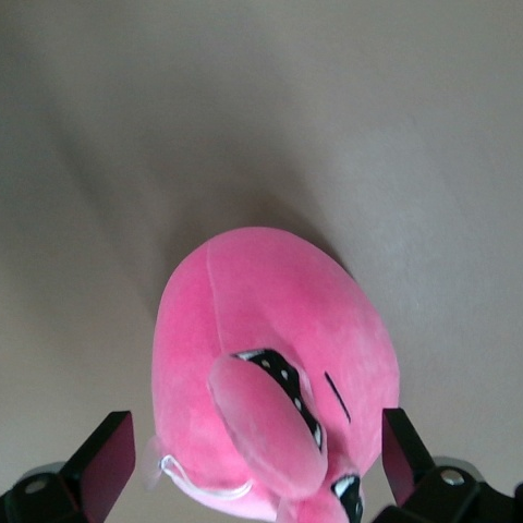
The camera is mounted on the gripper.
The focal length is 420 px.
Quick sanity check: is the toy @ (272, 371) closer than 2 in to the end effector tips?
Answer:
Yes.
